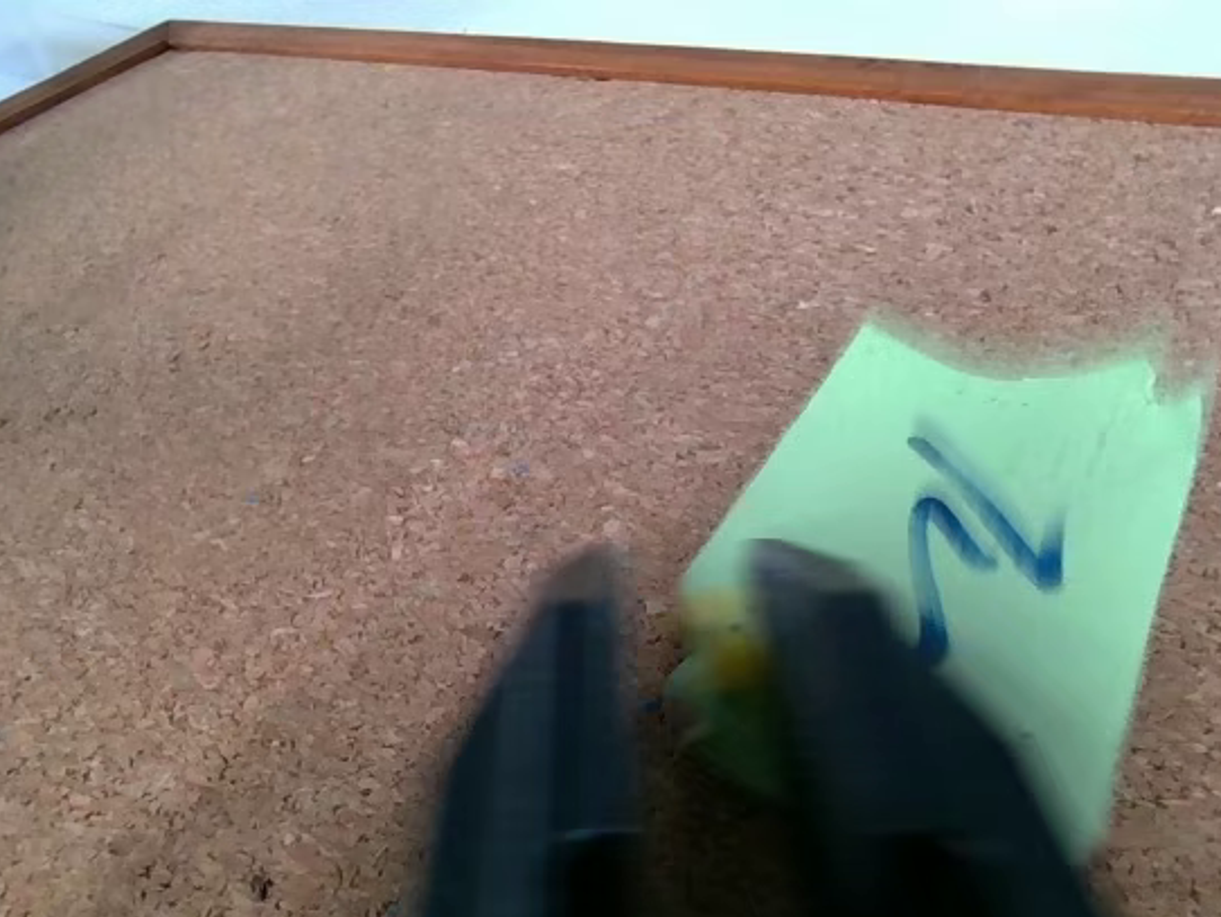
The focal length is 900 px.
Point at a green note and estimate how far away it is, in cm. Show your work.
Pixel: (1010, 508)
Edge pixels: (728, 512), (1152, 618)
Apparent size = sqrt((1152 - 728)^2 + (618 - 512)^2) = 437 px
Actual size ≈ 5.2 cm
Distance = focal length * actual size / apparent size = 900 * 5.2 / 437 = 10.7 cm
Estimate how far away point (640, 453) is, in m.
0.136
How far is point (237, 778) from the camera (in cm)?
10.6
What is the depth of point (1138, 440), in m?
0.120
